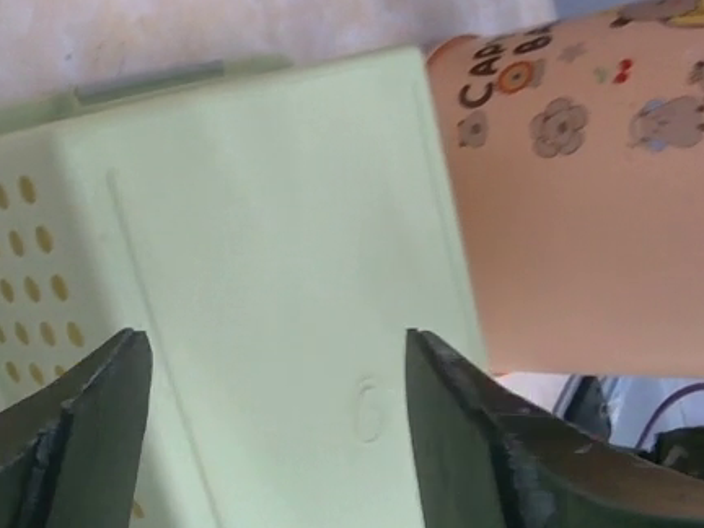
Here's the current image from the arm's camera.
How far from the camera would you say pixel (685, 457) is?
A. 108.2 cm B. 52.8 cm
B. 52.8 cm
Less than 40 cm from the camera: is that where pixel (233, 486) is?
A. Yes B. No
A. Yes
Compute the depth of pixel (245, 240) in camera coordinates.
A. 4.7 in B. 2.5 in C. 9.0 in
C. 9.0 in
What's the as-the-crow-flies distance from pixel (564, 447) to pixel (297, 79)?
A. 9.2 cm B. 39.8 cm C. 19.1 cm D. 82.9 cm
C. 19.1 cm
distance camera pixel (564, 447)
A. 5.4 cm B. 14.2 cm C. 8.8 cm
C. 8.8 cm
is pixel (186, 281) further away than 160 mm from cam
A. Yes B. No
A. Yes
